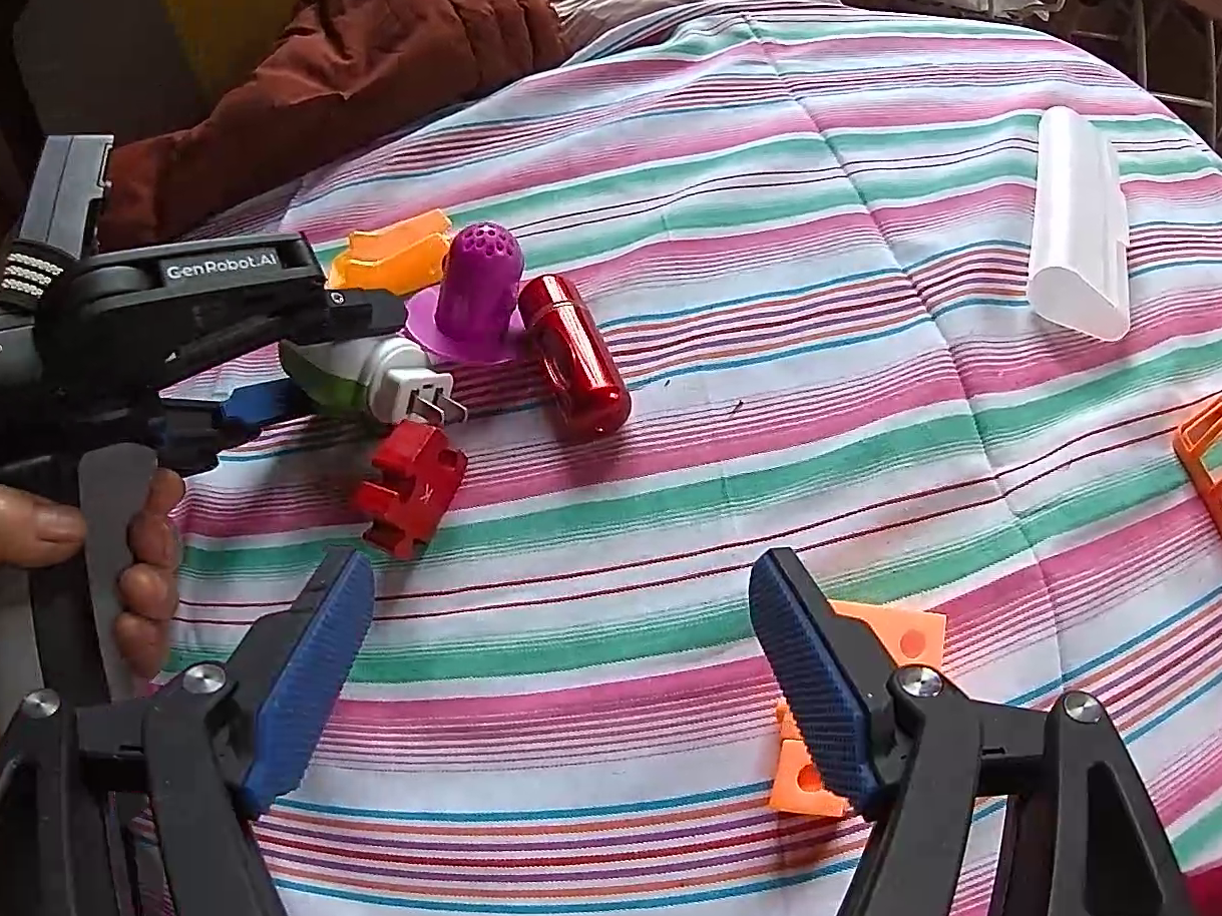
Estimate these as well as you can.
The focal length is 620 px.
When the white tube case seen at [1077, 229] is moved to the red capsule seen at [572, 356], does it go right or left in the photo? Left.
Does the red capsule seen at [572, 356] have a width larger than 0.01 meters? Yes.
